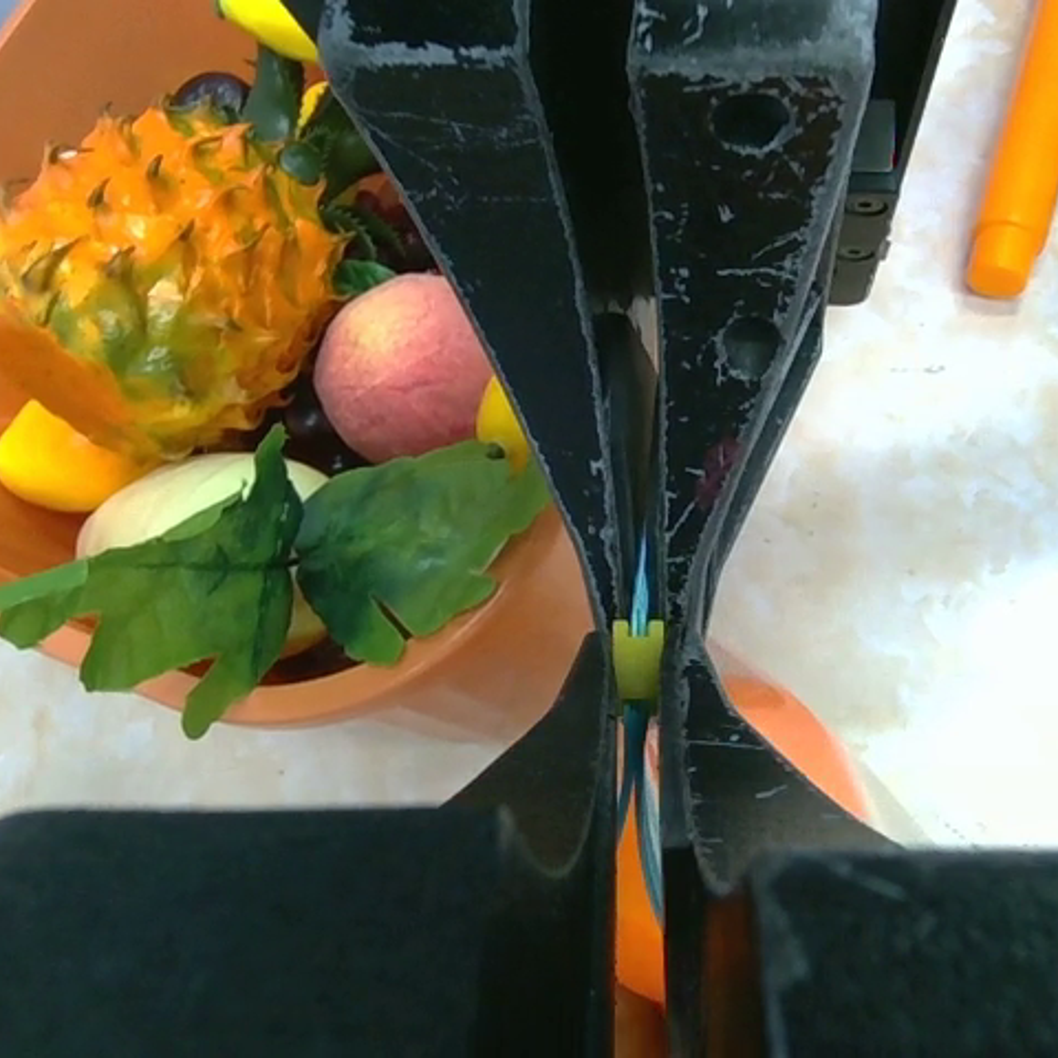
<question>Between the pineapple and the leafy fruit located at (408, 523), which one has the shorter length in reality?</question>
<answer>The leafy fruit</answer>
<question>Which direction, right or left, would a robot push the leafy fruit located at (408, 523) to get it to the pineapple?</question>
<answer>Left</answer>
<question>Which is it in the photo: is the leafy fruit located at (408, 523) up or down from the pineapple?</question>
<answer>Down</answer>
